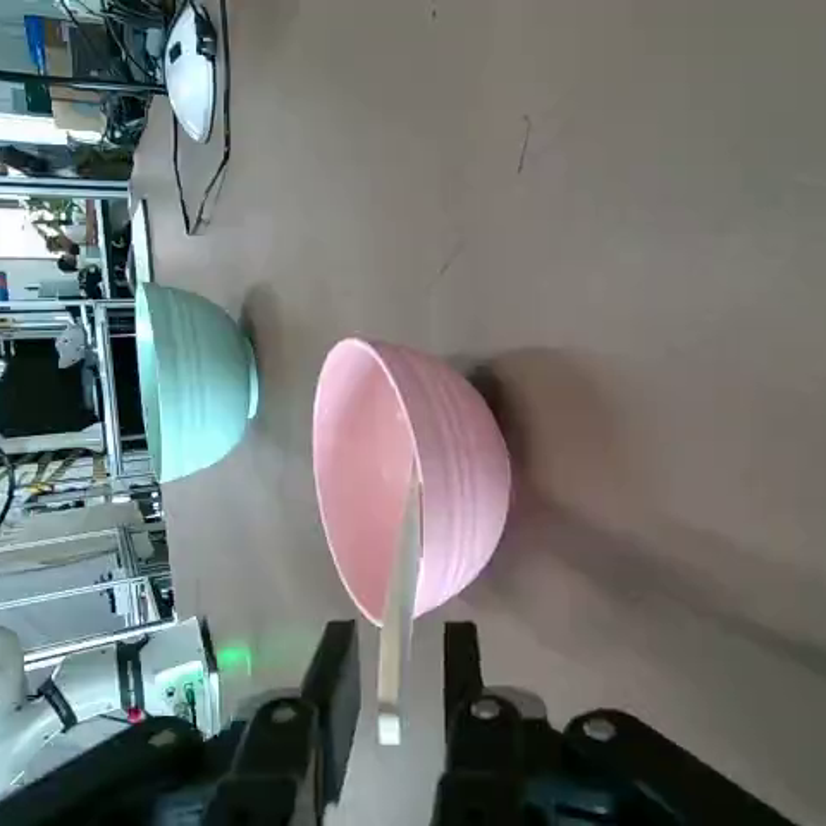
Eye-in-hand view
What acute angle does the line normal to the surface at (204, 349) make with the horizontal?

approximately 25 deg

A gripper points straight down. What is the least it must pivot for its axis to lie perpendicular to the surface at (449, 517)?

approximately 73 deg

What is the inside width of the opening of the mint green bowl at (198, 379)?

approximately 19 cm

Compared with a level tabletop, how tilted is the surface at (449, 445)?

approximately 70 deg

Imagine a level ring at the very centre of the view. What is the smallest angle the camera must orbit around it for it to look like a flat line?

approximately 26 deg

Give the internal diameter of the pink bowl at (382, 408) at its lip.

approximately 11 cm

